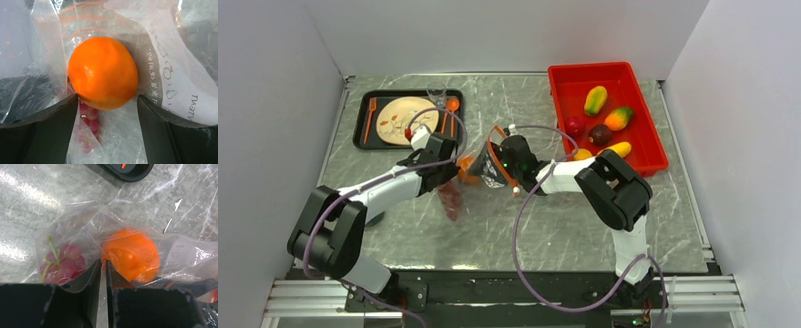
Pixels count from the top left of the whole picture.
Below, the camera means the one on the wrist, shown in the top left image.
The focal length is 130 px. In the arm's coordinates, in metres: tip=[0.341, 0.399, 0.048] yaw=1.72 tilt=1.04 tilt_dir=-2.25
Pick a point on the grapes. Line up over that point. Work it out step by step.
Grapes: pixel (90, 123)
Going straight down, the gripper lands at: (106, 97)
Gap right in the picture ≈ -0.066 m
Gap up in the picture ≈ -0.064 m
Picture right, in the arm's axes = (cos(yaw), sin(yaw)) = (cos(1.72), sin(1.72)) = (-0.149, 0.989)
Picture up, in the arm's axes = (-sin(yaw), cos(yaw)) = (-0.989, -0.149)
Move = gap right · picture right + gap up · picture up = -0.066 · (-0.149, 0.989) + (-0.064) · (-0.989, -0.149) = (0.073, -0.056) m
Goal = tip + move = (0.341, 0.399) + (0.073, -0.056) = (0.414, 0.343) m
Length of the move = √(0.073² + (-0.056)²) = 0.092 m
Lined up already (within 0.02 m)? 0.092 ≥ 0.02, so no
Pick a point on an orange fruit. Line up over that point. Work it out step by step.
Orange fruit: pixel (102, 71)
Going straight down, the gripper lands at: (106, 97)
Gap right in the picture ≈ 0.017 m (measured parallel to the ground, though from here the point appears left of the landing spot)
Gap up in the picture ≈ 0.032 m
Picture right, in the arm's axes = (cos(yaw), sin(yaw)) = (cos(1.72), sin(1.72)) = (-0.149, 0.989)
Picture up, in the arm's axes = (-sin(yaw), cos(yaw)) = (-0.989, -0.149)
Move = gap right · picture right + gap up · picture up = 0.017 · (-0.149, 0.989) + 0.032 · (-0.989, -0.149) = (-0.034, 0.012) m
Goal = tip + move = (0.341, 0.399) + (-0.034, 0.012) = (0.307, 0.411) m
Length of the move = √((-0.034)² + 0.012²) = 0.036 m
Lined up already (within 0.02 m)? 0.036 ≥ 0.02, so no
